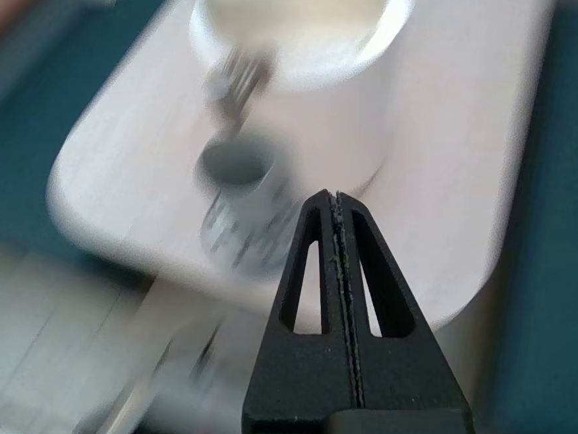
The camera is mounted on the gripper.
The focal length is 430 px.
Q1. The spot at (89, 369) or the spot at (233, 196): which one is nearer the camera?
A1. The spot at (233, 196)

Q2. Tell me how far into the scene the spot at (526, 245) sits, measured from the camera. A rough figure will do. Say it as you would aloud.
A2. Thirty-three inches

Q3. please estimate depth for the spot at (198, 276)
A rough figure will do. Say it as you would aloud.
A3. Twenty-two inches

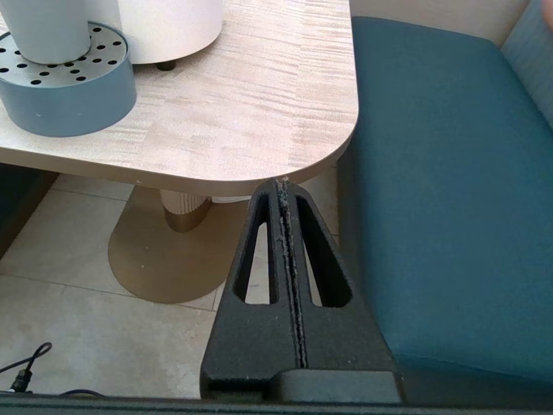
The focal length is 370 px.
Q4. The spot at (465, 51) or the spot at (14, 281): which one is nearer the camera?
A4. The spot at (14, 281)

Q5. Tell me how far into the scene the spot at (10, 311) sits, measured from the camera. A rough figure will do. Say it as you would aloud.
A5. Thirty-five inches

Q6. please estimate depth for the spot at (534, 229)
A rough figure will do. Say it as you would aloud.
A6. Twenty-eight inches

